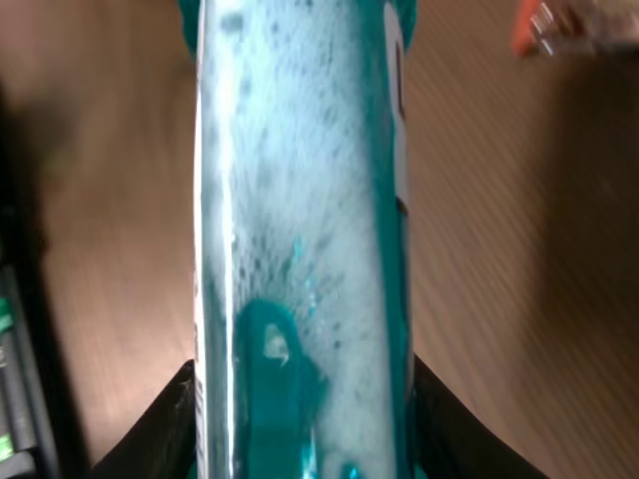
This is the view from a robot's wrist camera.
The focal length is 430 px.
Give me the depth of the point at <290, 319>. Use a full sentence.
The estimated depth of the point at <290, 319> from the camera is 6.7cm.
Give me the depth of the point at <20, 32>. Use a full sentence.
The estimated depth of the point at <20, 32> from the camera is 37.1cm.
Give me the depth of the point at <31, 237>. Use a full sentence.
The estimated depth of the point at <31, 237> from the camera is 31.6cm.
